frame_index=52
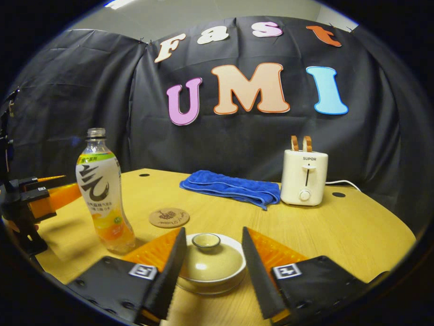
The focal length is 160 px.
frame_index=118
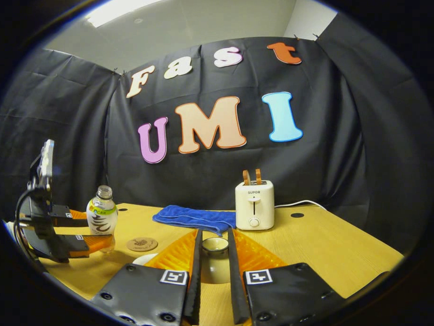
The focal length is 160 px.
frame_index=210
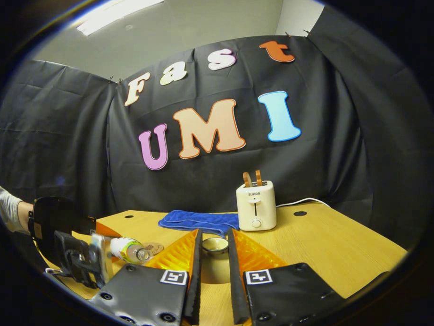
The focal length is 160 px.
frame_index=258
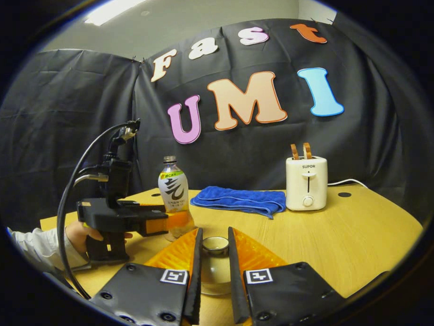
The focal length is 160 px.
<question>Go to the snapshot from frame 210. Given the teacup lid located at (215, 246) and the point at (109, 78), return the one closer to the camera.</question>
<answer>The teacup lid located at (215, 246)</answer>
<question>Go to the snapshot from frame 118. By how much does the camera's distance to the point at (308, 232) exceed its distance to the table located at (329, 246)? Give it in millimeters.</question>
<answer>106 millimeters</answer>
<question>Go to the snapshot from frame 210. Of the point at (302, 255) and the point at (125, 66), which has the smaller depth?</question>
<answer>The point at (302, 255)</answer>
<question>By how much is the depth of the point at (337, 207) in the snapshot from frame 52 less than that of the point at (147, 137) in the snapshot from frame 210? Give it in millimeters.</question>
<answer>619 millimeters</answer>
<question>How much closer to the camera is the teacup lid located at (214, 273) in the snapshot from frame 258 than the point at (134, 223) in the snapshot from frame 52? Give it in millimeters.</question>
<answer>187 millimeters</answer>
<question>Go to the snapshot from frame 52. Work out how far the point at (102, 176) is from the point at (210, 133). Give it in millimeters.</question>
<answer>661 millimeters</answer>
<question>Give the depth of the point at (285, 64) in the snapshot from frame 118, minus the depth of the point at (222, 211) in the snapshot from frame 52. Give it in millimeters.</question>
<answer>358 millimeters</answer>
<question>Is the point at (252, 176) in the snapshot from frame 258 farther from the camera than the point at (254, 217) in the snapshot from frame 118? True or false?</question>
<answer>True</answer>
